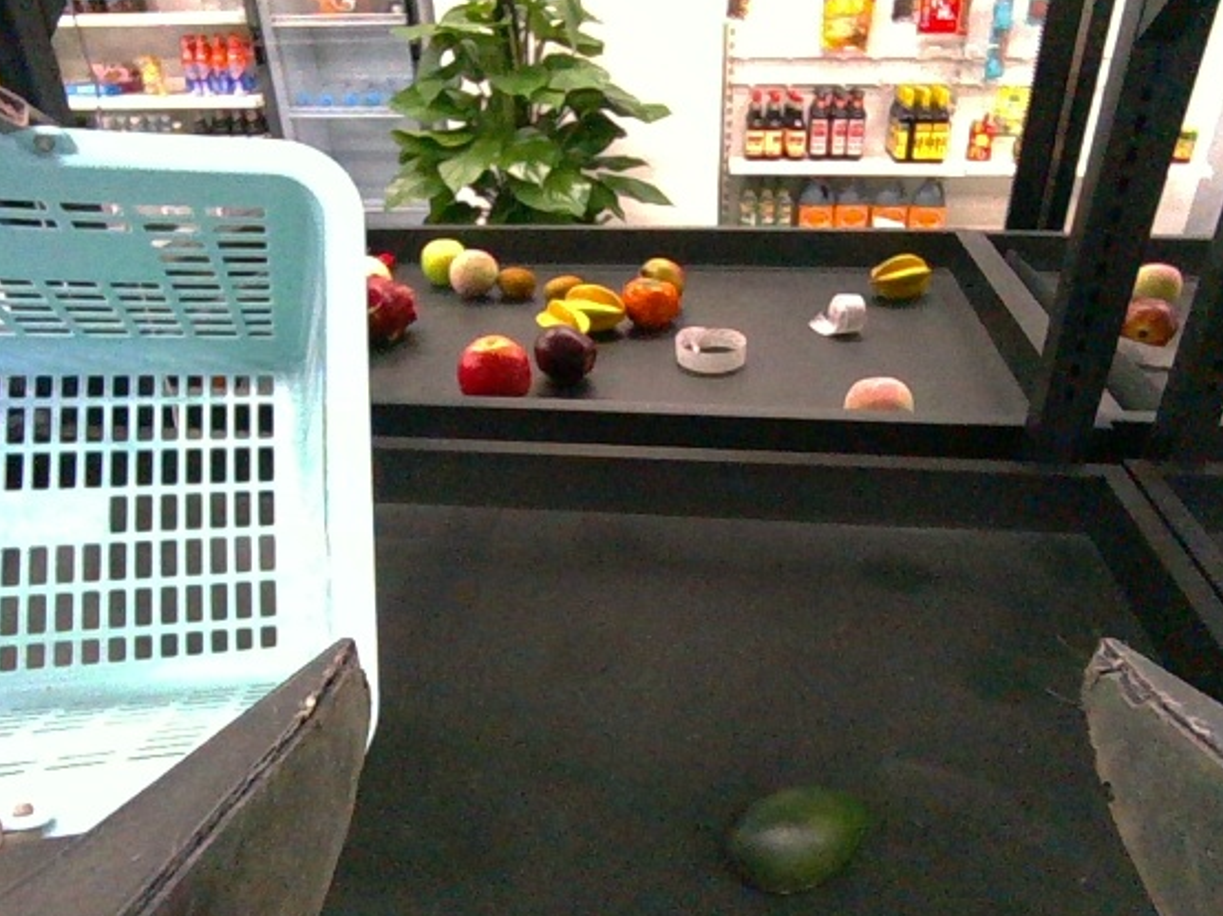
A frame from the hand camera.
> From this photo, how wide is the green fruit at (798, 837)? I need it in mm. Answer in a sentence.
That'd be about 79mm.
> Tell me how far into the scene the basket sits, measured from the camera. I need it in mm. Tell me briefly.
Roughly 508mm.
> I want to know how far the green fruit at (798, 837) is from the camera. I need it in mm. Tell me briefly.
Roughly 530mm.
